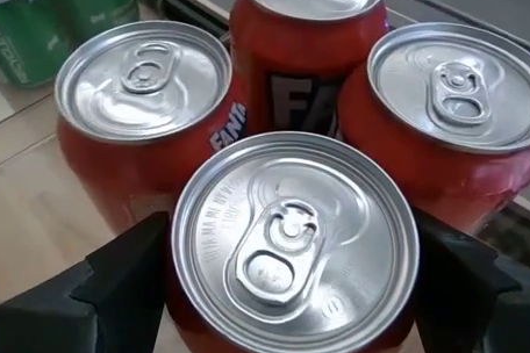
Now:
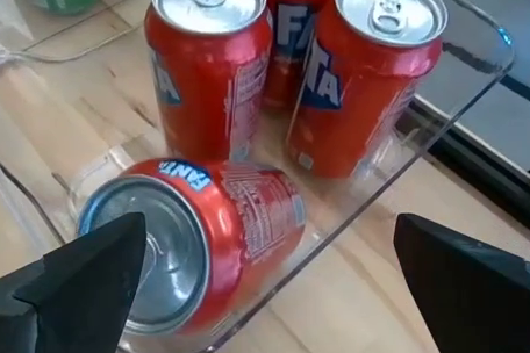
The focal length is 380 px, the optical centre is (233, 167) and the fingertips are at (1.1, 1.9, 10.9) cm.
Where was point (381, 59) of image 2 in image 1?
[459, 172]
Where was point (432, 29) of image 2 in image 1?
out of view
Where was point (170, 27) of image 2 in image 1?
[82, 134]
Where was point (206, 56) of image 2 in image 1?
[135, 176]
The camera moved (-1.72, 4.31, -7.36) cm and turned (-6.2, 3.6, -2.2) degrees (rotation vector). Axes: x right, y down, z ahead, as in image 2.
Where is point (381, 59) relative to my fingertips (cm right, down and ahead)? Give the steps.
Match in image 1: (459, 172)
Lens distortion: small
Without the rotation = (459, 172) rotated by (6.2, -3.6, 2.2) degrees = (429, 139)
Parallax in y = 139 − 59 = 80 px
Pixels from centre = 139 − 167 = -28 px
Depth = (focal length × move down − pixels from centre × move ahead) ÷ parallax = (380 × 4.31 − (-28) × (-7.36)) ÷ 80 = (1637.8 − 206.08) ÷ 80 = 1431.72 ÷ 80 = 17.9 cm
Right of the camera = (x − centre x) × depth ÷ focal length = (381 − 233) × 17.9 ÷ 380 = 7.0 cm
Down from the camera = (y − centre y) × depth ÷ focal length = (59 − 167) × 17.9 ÷ 380 = -5.1 cm
Offset = (right, down, depth) − fingertips = (7.0, -5.1, 17.9) − (1.1, 1.9, 10.9) = (5.9, -7.0, 7.0) cm
Between the fingers? no
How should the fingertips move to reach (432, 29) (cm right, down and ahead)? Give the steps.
Match in image 1: out of view, so can't triangulate
Depth ≈ 17.5 cm
Right of the camera ≈ 9.3 cm
Down from the camera ≈ -6.5 cm
Offset = (right, down, depth) − fingertips = (9.3, -6.5, 17.5) − (1.1, 1.9, 10.9) = (8.2, -8.4, 6.6) cm
Between the fingers? no
